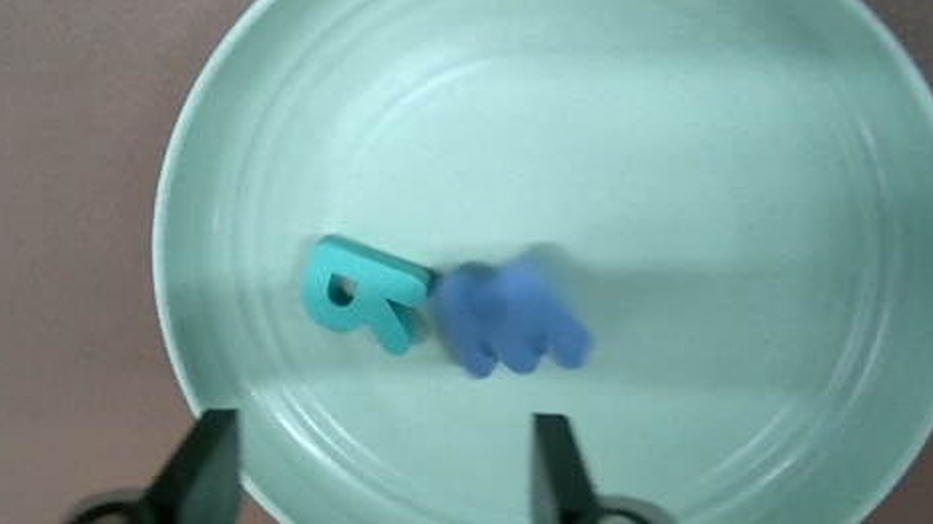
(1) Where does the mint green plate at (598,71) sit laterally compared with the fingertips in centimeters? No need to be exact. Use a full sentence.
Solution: For the fingers to line up with the mint green plate, the hand should shift 5 centimetres right.
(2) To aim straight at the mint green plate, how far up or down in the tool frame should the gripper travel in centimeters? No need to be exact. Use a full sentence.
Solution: For the arm to point straight at the mint green plate, its up/down shift in the gripper's own frame is 9 centimetres up.
